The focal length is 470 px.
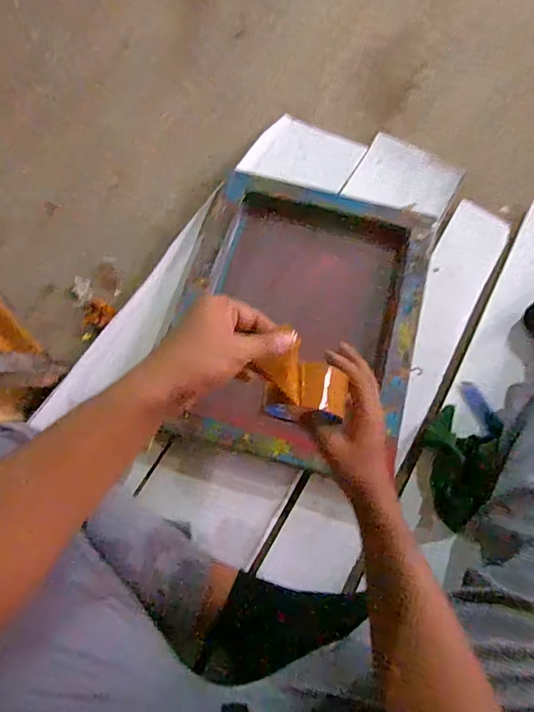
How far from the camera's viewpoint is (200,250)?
2.565ft

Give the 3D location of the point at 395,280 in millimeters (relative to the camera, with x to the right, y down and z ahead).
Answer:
(208, -122, 757)

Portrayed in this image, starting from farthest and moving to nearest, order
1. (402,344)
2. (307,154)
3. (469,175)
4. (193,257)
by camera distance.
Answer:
(469,175) > (307,154) > (193,257) > (402,344)

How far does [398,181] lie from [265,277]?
311mm

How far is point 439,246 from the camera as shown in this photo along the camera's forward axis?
0.82 meters

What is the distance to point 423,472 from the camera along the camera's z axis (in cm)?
68.5

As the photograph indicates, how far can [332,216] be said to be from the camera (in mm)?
822

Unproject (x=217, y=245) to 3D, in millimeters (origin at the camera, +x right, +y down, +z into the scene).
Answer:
(-83, -185, 784)

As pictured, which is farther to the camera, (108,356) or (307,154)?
(307,154)

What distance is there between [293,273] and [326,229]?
0.344 ft

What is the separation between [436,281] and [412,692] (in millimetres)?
589

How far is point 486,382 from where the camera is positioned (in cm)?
72.4

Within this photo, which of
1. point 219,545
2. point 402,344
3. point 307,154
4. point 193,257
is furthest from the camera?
point 307,154

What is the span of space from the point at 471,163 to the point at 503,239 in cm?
35.0

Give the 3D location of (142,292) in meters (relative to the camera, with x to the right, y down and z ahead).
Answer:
(-0.203, -0.103, 0.762)

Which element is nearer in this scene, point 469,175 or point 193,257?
point 193,257

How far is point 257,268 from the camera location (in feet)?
2.55

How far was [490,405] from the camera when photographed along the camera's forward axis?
699 millimetres

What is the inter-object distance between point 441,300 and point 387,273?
0.335 feet

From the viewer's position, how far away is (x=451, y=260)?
2.644 ft

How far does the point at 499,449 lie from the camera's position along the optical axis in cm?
65.7

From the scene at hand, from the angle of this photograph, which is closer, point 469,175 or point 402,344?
point 402,344

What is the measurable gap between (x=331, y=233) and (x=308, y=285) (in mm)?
112
